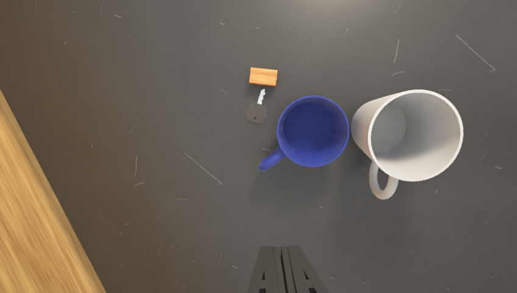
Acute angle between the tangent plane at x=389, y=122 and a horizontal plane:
0°
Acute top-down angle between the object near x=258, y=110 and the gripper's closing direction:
72°
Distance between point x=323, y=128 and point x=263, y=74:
107 millimetres
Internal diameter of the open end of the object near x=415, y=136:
86 millimetres
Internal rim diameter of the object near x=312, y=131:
81 millimetres
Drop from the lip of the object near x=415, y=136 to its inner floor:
112 millimetres
